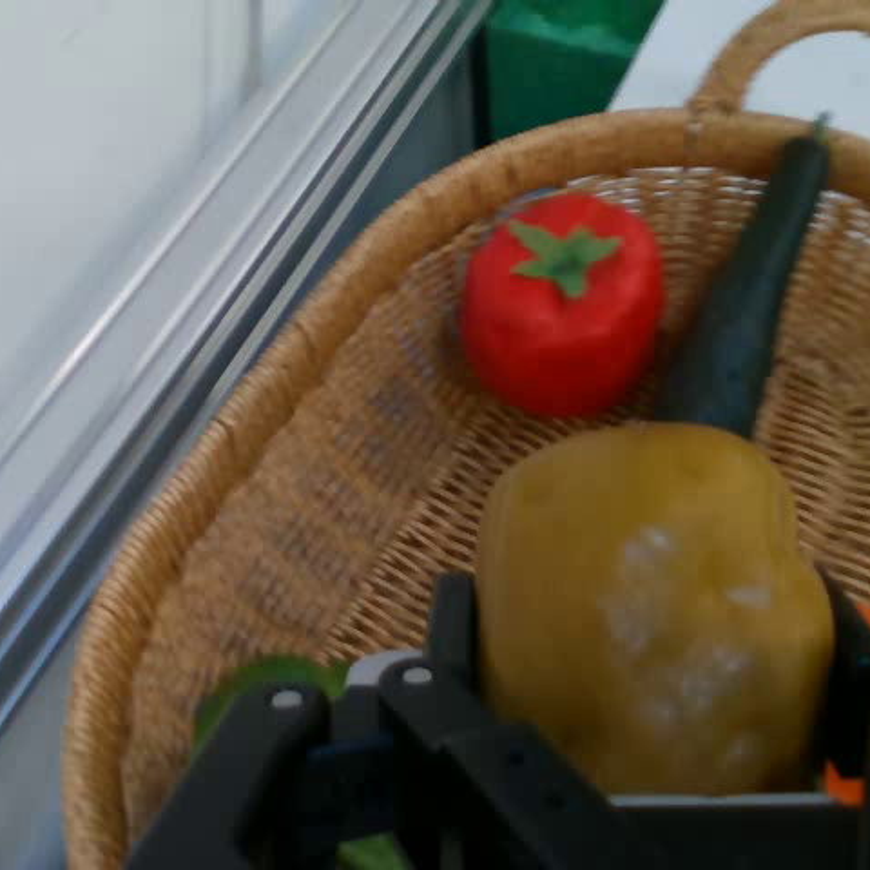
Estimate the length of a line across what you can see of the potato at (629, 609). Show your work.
Real size ≈ 4.8 cm
Endpoints: (481, 609), (829, 609)
Apparent size = 829 - 481 = 348 px
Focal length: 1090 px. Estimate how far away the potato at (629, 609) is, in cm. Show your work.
Distance from the camera = focal length · real size / apparent size = 1090 · 4.8 / 348 = 15.0 cm
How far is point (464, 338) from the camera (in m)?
0.380
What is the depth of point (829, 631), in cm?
15.2
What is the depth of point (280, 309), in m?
0.542
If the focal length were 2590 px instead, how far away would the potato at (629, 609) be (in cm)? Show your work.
Distance from the camera = focal length · real size / apparent size = 2590 · 4.8 / 348 = 35.7 cm
